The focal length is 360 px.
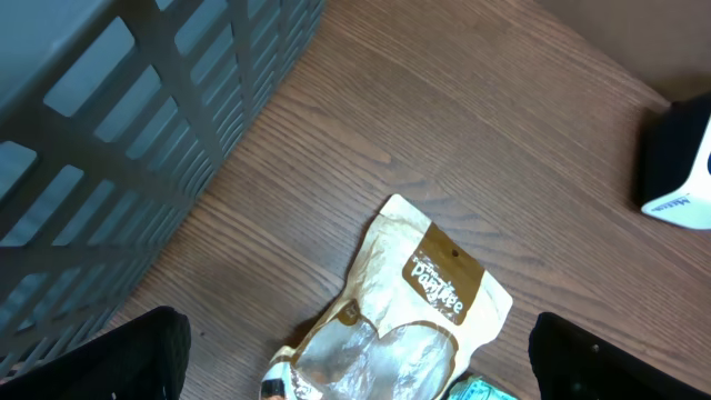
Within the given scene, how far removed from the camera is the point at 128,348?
0.244 feet

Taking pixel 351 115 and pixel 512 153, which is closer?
pixel 351 115

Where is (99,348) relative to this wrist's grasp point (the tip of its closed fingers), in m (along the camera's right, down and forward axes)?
(-0.049, -0.005, -0.026)

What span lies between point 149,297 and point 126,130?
0.725 ft

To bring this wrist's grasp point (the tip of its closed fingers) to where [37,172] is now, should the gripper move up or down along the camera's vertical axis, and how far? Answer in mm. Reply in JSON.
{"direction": "up", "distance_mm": 41}

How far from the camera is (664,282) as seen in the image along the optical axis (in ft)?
1.249

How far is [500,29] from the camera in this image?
39.1 centimetres

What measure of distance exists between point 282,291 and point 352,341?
74 millimetres

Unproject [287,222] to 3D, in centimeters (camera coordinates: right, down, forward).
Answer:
(-6.1, 1.9, 31.7)

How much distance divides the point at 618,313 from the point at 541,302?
8.9 cm

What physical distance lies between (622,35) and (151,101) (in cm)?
47.9

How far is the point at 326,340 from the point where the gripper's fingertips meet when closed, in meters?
0.205

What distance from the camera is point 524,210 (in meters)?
0.363

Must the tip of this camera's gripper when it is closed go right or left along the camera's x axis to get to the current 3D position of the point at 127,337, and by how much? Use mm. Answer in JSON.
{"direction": "left", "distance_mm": 47}

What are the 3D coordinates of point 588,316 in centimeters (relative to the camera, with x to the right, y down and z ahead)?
(23.2, 11.5, 35.8)

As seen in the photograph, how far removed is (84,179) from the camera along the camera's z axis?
0.110 m

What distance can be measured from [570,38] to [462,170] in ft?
0.703

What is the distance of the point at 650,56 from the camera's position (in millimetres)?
396

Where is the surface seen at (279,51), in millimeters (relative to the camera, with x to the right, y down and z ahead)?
(-47, -91, 219)

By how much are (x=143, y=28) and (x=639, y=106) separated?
500 mm

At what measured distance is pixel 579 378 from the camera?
0.251 feet

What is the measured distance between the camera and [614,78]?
0.410 m

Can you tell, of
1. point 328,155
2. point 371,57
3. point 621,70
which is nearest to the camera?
point 328,155

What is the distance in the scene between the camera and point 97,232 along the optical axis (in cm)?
14.0

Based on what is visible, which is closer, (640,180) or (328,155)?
(328,155)

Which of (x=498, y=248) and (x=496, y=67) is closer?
(x=498, y=248)

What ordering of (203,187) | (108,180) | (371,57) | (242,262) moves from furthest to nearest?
(371,57)
(242,262)
(203,187)
(108,180)
